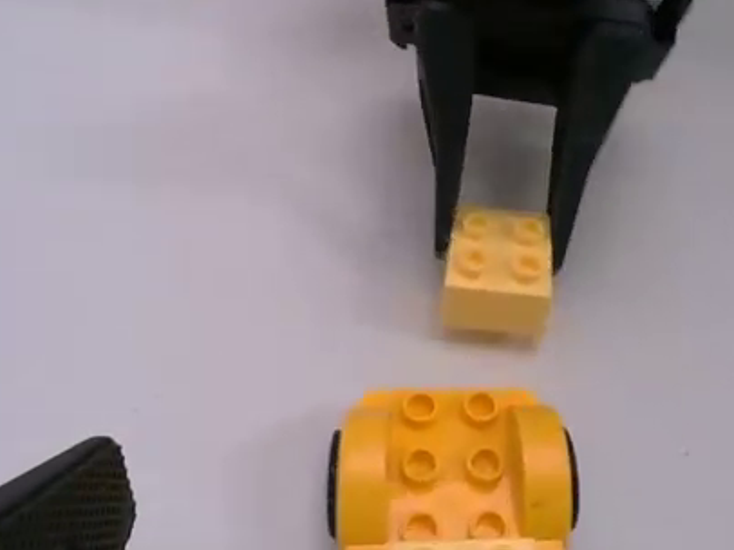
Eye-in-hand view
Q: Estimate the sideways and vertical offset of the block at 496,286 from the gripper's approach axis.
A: 0.9 cm right; 3.9 cm down
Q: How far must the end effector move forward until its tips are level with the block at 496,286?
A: 11.1 cm
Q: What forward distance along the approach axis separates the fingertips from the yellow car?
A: 5.5 cm
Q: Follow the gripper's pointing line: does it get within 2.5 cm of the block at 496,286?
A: no
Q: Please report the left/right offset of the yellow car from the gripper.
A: 0.4 cm left
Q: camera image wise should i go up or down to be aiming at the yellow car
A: down
